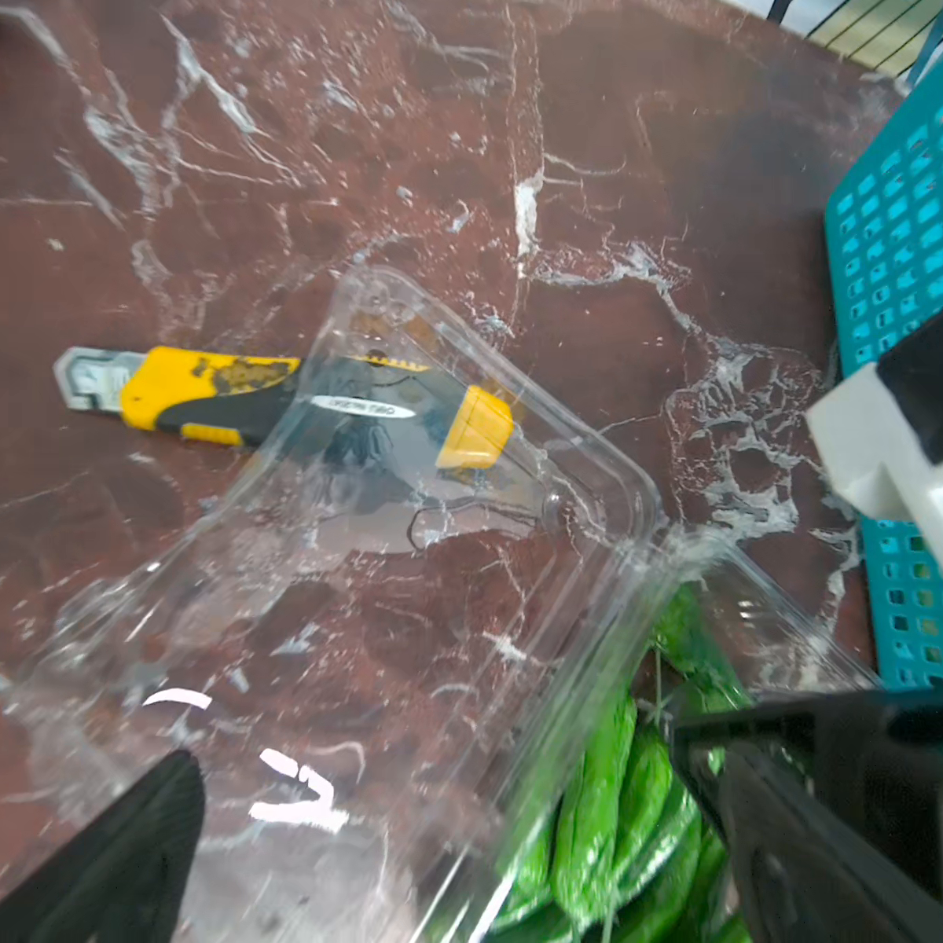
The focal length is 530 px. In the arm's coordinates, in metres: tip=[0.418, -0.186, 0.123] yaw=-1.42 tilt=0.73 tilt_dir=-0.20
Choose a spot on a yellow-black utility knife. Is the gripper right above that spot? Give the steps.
Yellow-black utility knife: pixel (212, 398)
Going straight down, the gripper lands at: (376, 676)
Error right in the picture: about -0.060 m
Error up in the picture: about 0.089 m
Picture right, in the arm's axes = (cos(yaw), sin(yaw)) = (cos(-1.42), sin(-1.42)) = (0.150, -0.989)
Picture up, in the arm's axes = (-sin(yaw), cos(yaw)) = (0.989, 0.150)
Move = error right * picture right + error up * picture up = -0.060 * (0.150, -0.989) + 0.089 * (0.989, 0.150) = (0.079, 0.073) m
Goal = tip + move = (0.418, -0.186) + (0.079, 0.073) = (0.497, -0.113) m
Distance to move = sqrt(0.079^2 + 0.073^2) = 0.108 m
Lined up (within 0.02 m)? 0.108 >= 0.02, so no
